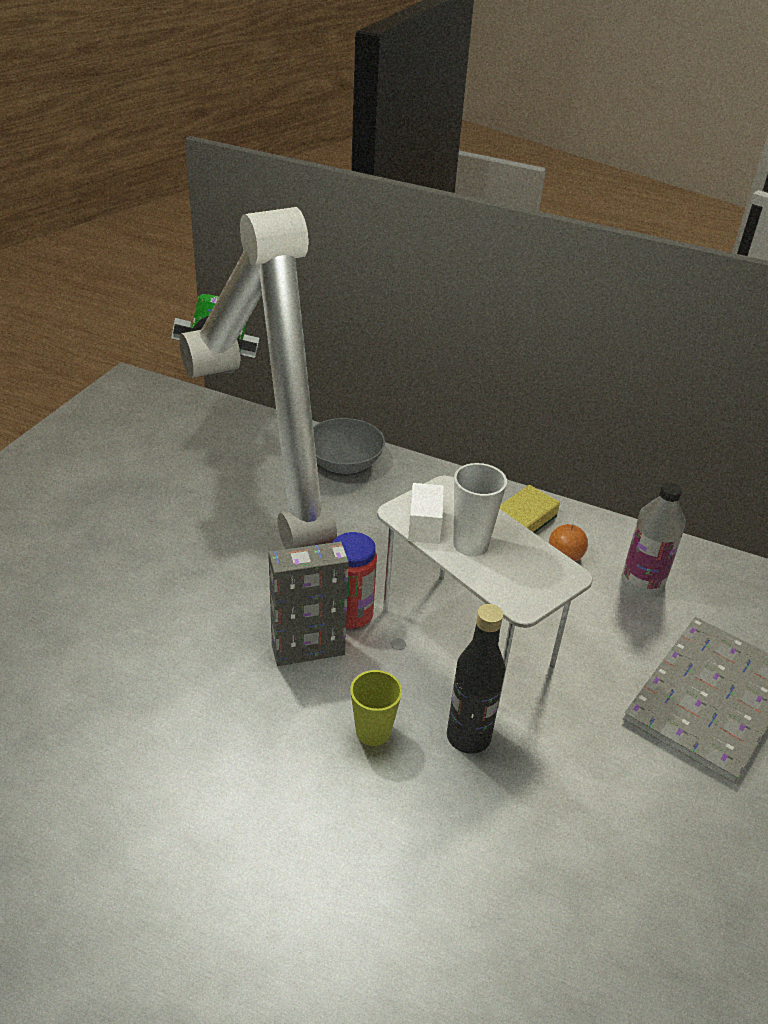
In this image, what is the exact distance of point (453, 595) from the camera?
1459mm

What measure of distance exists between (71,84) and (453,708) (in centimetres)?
341.9

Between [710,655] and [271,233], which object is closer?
[271,233]

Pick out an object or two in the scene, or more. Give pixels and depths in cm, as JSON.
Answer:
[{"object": "cup", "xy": [476, 507], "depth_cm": 118.8}, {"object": "box", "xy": [308, 602], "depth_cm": 126.5}]

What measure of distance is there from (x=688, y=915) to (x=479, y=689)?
0.344 meters

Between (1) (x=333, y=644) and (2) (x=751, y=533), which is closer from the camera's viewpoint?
(1) (x=333, y=644)

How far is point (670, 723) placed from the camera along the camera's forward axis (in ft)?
4.170

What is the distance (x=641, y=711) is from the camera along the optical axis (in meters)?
1.284

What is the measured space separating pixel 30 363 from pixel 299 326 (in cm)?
220.2

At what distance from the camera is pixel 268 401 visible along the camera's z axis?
88.24 inches

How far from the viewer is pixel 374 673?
1.223m

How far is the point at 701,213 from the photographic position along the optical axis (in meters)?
4.478

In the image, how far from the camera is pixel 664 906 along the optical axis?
1.084 metres

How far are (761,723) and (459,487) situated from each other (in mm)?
532

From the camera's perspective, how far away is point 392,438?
7.048 ft

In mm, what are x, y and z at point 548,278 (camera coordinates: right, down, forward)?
(308, -437, 1770)

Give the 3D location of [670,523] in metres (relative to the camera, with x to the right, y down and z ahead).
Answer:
(0.423, 0.017, 1.396)

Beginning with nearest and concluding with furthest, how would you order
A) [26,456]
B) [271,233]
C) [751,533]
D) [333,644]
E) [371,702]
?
[271,233]
[371,702]
[333,644]
[26,456]
[751,533]
